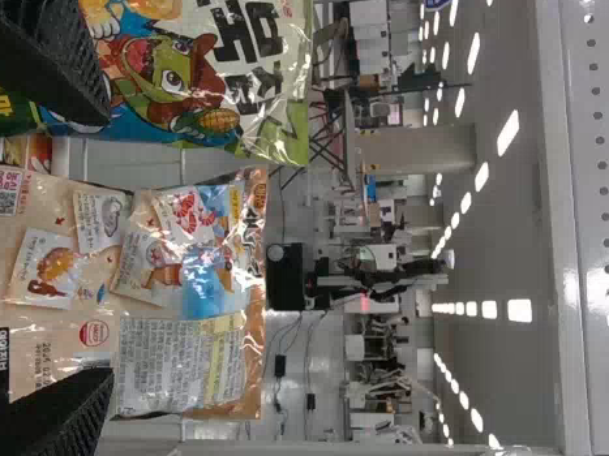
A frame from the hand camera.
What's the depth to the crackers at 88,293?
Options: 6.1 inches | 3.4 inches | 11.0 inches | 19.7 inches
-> 11.0 inches
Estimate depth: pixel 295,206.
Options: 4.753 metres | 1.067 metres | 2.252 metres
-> 4.753 metres
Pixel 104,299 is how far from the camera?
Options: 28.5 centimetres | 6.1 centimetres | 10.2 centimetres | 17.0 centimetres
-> 28.5 centimetres
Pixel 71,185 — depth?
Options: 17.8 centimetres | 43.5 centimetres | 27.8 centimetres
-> 27.8 centimetres
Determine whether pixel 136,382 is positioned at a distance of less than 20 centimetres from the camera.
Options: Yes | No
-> No
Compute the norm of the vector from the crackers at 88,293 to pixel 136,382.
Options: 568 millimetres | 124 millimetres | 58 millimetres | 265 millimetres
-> 58 millimetres
